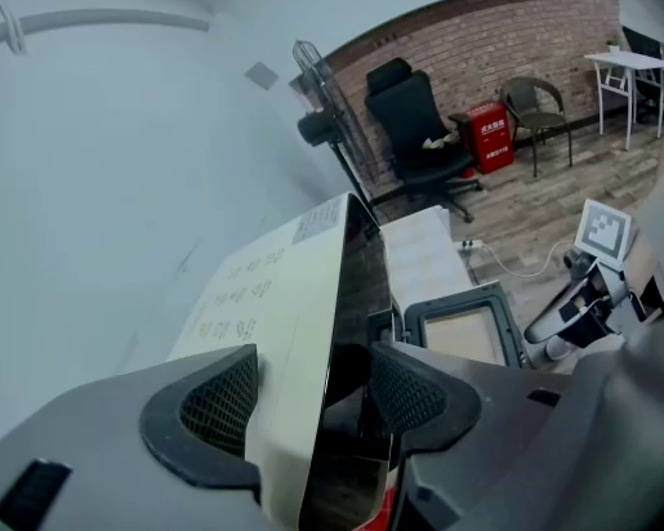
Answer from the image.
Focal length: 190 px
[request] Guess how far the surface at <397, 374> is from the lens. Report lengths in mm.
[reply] Somewhere near 74 mm.
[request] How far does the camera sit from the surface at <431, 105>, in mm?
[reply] Roughly 1106 mm from the viewpoint.
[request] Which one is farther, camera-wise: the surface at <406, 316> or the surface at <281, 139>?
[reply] The surface at <281, 139> is deeper.
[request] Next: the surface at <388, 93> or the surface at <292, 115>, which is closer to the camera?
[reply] The closer one is the surface at <388, 93>.
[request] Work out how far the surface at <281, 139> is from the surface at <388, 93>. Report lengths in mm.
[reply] Close to 869 mm.
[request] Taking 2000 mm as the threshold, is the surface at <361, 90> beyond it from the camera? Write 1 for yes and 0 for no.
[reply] 0
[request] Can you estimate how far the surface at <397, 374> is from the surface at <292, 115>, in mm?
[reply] I get 1796 mm.
